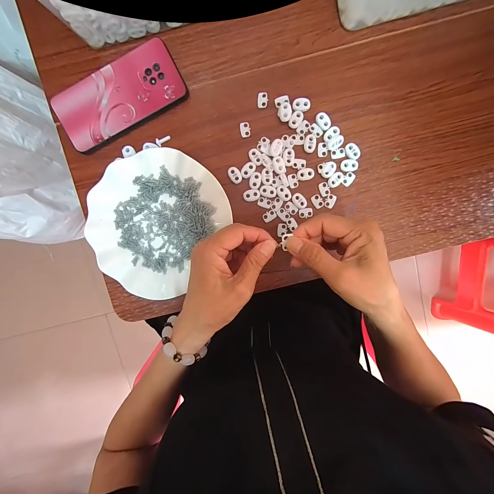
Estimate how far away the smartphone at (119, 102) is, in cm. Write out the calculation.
Opposite edges: (63, 127), (175, 64)
Real size across the line of sight ≈ 16.6 cm
Size in pixels = √((175 - 63)² + (127 - 64)²) = 129 px
Focal length ≈ 230 px
Depth = focal length · real size / size in pixels = 230 · 16.6 / 129 = 29.6 cm
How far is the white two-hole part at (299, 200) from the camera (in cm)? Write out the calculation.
Opposite edges: (293, 194), (305, 207)
Real size across the line of sight ≈ 2.4 cm
Size in pixels = √((305 - 293)² + (207 - 194)²) = 18 px
Depth = focal length · real size / size in pixels = 230 · 2.4 / 18 = 30.7 cm
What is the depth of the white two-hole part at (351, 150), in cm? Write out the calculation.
Opposite edges: (352, 142), (352, 159)
Real size across the line of sight ≈ 2.2 cm
Size in pixels = 159 - 142 = 17 px
Depth = focal length · real size / size in pixels = 230 · 2.2 / 17 = 29.8 cm
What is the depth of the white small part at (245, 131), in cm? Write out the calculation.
Opposite edges: (245, 121), (245, 138)
Real size across the line of sight ≈ 2.1 cm
Size in pixels = 138 - 121 = 17 px
Depth = focal length · real size / size in pixels = 230 · 2.1 / 17 = 28.4 cm
